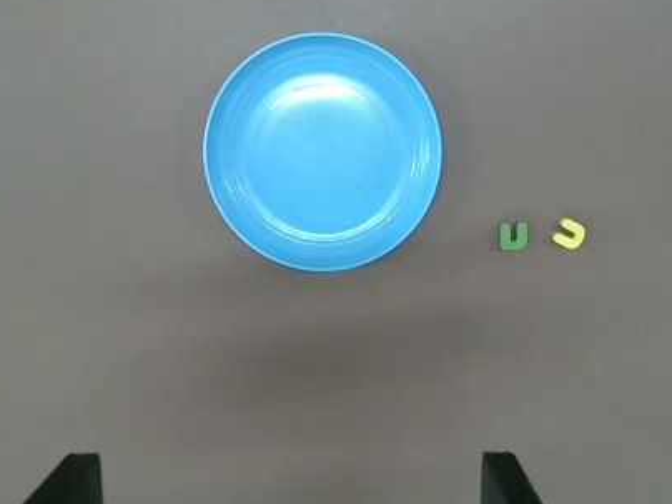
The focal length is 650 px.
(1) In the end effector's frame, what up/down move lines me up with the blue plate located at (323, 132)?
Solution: Up by 106 mm.
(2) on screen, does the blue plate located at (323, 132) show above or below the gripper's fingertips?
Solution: Above.
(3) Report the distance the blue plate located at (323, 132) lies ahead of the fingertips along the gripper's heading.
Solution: 396 mm.
